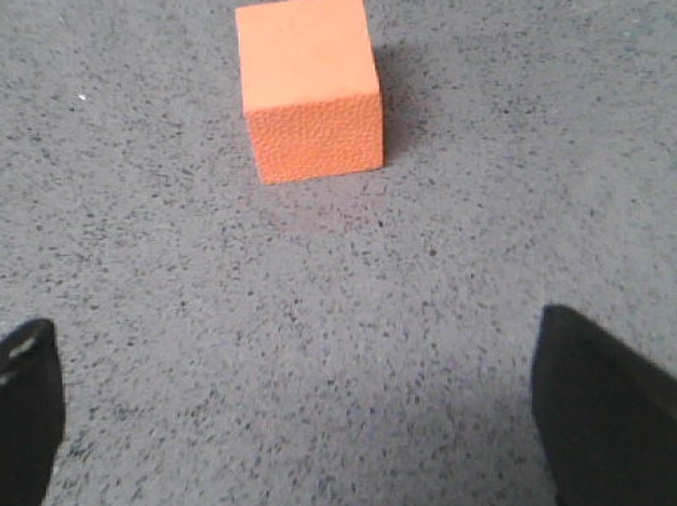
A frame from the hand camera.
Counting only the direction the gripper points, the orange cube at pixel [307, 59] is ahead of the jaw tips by 8.4 in.
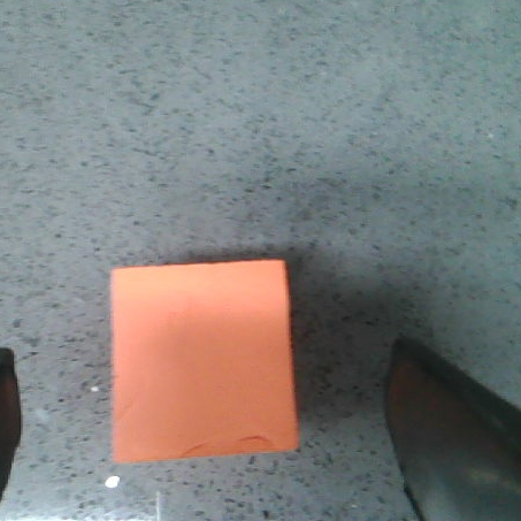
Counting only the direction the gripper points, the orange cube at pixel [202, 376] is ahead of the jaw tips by 2.3 in.
